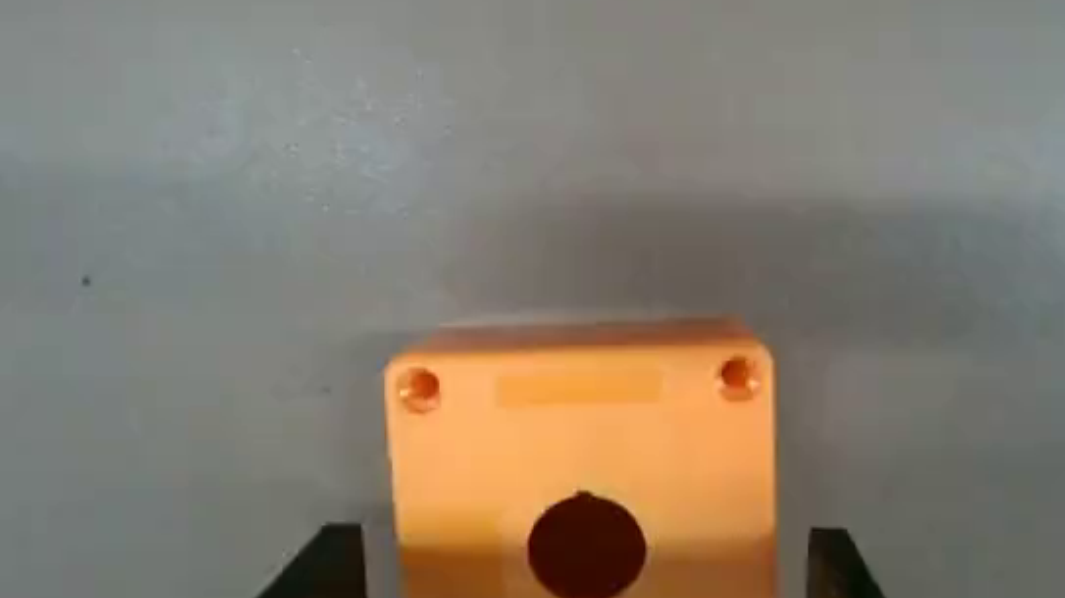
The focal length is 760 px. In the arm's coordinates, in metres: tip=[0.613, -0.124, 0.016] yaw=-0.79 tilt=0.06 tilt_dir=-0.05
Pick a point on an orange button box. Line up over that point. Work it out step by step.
Orange button box: at (583, 459)
Going straight down, the gripper lands at: (590, 539)
Error right in the image ≈ 0.000 m
Error up in the image ≈ 0.021 m
Image right, in the arm's axes = (cos(yaw), sin(yaw)) = (cos(-0.79), sin(-0.79)) = (0.704, -0.710)
Image up, in the arm's axes = (-sin(yaw), cos(yaw)) = (0.710, 0.704)
Move = error right × image right + error up × image up = 0.000 × (0.704, -0.710) + 0.021 × (0.710, 0.704) = (0.015, 0.015) m
Target = tip + move = (0.613, -0.124) + (0.015, 0.015) = (0.628, -0.109) m
Length of the move = √(0.015² + 0.015²) = 0.021 m
Lined up already (within 0.02 m)? 0.021 ≥ 0.02, so no
